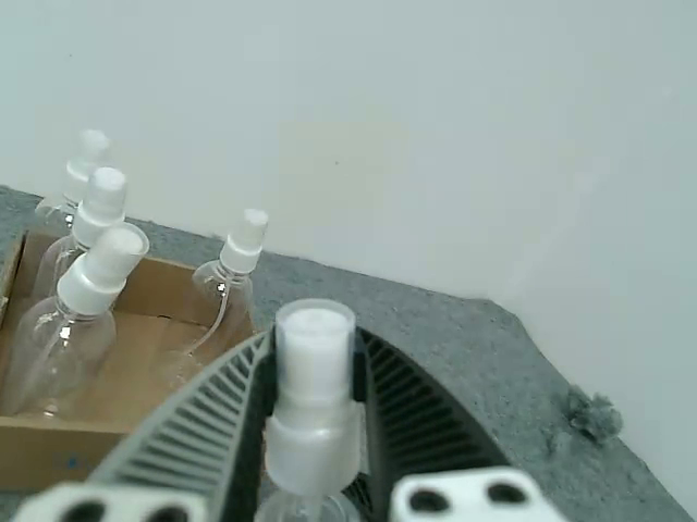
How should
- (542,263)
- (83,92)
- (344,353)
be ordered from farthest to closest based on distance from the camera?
1. (542,263)
2. (83,92)
3. (344,353)

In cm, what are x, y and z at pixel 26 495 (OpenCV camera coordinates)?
(-15.7, 11.3, 23.9)

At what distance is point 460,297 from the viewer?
70.3 centimetres

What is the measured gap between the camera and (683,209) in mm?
582

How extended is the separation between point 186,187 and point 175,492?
440mm

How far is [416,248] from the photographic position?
622 millimetres

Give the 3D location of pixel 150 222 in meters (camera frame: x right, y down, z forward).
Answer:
(-0.189, -0.041, 0.475)

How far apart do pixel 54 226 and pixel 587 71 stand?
53.9 cm

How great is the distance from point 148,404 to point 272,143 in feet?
0.89

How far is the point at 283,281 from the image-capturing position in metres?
0.50

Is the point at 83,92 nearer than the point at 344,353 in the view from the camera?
No

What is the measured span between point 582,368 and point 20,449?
0.64m

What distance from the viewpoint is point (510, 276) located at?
2.355 feet

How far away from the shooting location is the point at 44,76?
1.244 ft

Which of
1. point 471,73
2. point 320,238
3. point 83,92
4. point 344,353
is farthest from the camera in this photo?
point 320,238

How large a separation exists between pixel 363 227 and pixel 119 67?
0.29 metres

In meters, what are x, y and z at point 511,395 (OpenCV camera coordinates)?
(0.179, 0.143, 0.538)

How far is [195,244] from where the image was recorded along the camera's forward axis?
0.48 meters

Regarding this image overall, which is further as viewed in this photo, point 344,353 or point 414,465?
point 344,353

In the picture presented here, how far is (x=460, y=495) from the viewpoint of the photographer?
2.65 inches

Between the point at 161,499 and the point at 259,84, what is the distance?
0.42m

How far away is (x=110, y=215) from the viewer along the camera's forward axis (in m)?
0.24

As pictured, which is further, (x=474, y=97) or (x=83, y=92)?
(x=474, y=97)
